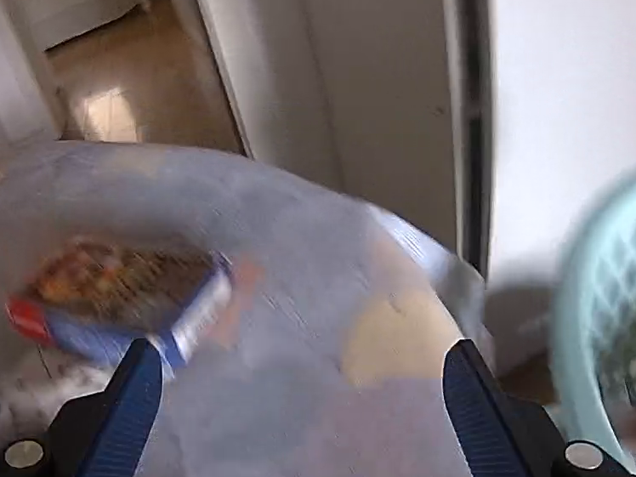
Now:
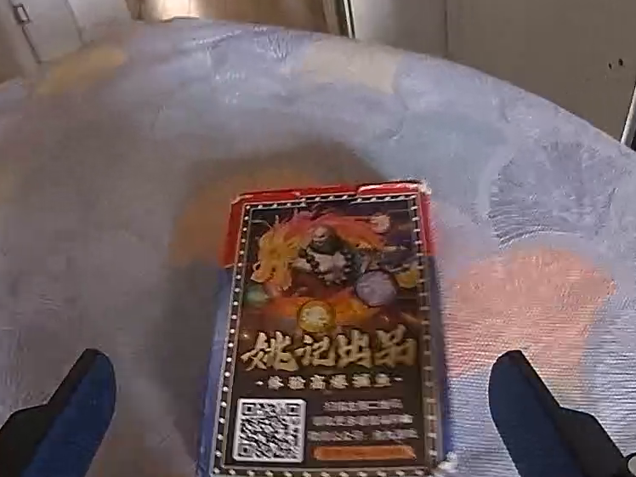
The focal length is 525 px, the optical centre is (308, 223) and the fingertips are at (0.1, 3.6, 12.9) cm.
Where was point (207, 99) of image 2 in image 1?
[48, 198]
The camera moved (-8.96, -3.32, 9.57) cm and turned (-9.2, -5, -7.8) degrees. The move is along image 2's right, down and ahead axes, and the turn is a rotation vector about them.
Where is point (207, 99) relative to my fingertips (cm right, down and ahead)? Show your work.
In image 1: (48, 198)
Lens distortion: too large to triangulate
Depth by eye ~ 21.7 cm
Right of the camera ~ -4.3 cm
Down from the camera ~ -5.3 cm
Offset = (right, down, depth) - fingertips = (-4.3, -5.3, 21.7) - (0.1, 3.6, 12.9) = (-4.4, -8.9, 8.8) cm
Would closing now pinch that exact spot? no
